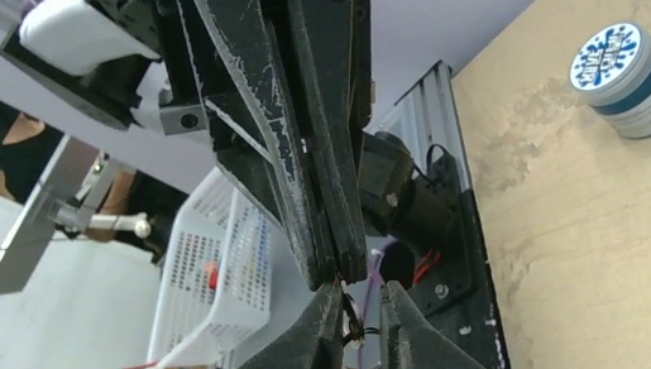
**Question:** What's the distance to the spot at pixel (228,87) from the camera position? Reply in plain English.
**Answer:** About 7.3 inches.

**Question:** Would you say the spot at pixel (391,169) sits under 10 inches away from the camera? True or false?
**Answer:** false

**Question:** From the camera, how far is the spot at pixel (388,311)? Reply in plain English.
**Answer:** The spot at pixel (388,311) sits about 4.5 inches away.

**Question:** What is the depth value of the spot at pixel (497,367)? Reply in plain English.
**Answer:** Approximately 17.1 inches.

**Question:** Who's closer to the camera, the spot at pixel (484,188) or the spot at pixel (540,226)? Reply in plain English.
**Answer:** Closer: the spot at pixel (540,226)

